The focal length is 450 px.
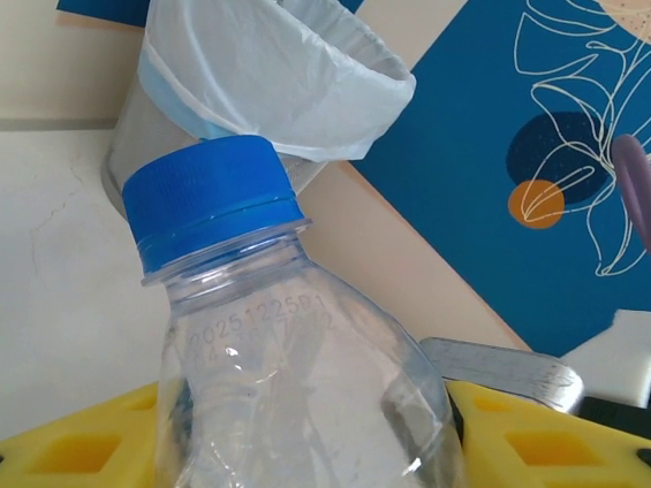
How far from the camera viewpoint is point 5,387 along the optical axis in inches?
12.19

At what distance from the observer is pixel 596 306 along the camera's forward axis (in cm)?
54.7

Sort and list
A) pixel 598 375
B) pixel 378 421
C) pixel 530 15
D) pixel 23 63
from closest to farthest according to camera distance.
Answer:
pixel 378 421, pixel 598 375, pixel 23 63, pixel 530 15

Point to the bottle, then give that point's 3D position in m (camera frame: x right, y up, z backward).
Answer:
(287, 352), at (-0.006, -0.016, -0.065)

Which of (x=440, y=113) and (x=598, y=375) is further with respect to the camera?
(x=440, y=113)

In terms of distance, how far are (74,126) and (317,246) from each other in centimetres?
36.6

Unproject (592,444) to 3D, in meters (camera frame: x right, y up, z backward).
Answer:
(0.038, -0.029, -0.066)

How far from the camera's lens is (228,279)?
72 mm

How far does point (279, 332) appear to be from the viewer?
68 mm

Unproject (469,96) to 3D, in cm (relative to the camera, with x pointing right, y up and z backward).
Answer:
(17.6, 18.1, -55.6)

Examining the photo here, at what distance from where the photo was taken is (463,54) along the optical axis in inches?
21.54

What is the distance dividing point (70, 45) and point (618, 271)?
0.667m

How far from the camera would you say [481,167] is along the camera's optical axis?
22.38 inches

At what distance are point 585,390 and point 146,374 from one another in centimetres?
35.9

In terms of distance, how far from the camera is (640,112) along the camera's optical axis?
1.576ft

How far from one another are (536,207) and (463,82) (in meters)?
0.176

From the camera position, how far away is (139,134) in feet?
1.458

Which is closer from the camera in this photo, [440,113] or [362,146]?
[362,146]
